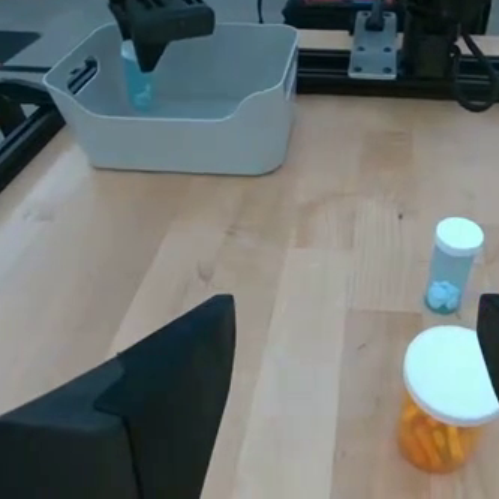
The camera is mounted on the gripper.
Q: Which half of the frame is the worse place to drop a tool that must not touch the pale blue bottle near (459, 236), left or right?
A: right
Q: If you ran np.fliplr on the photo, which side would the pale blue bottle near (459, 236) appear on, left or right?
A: left
